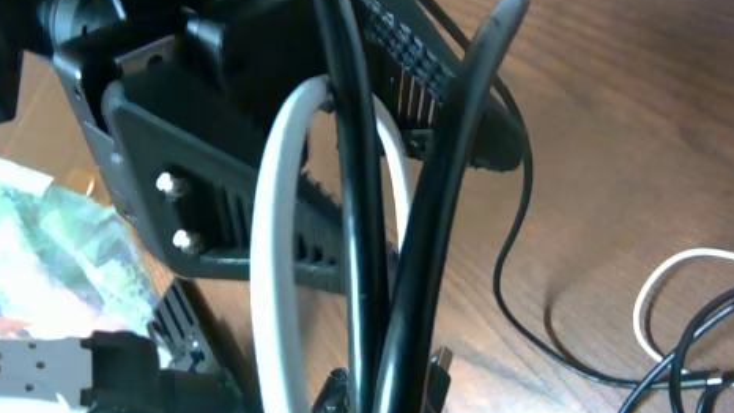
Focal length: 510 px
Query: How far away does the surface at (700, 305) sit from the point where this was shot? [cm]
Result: 29.8 cm
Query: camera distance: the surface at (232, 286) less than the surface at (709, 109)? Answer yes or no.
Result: no
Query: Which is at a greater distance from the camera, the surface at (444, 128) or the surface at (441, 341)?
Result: the surface at (441, 341)
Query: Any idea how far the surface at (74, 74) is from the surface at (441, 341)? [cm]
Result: 32.9 cm
